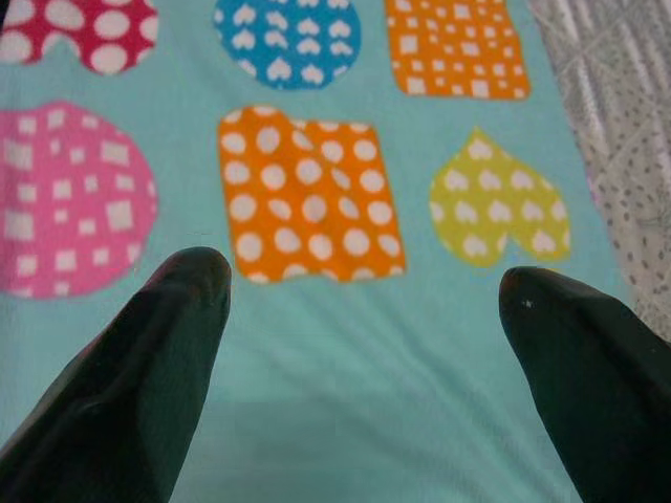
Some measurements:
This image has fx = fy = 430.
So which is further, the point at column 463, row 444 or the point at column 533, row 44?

The point at column 533, row 44

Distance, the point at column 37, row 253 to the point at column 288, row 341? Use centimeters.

Around 16.9 centimetres

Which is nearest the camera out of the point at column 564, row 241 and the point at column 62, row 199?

The point at column 62, row 199

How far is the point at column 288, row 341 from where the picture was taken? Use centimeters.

Around 27.6 centimetres

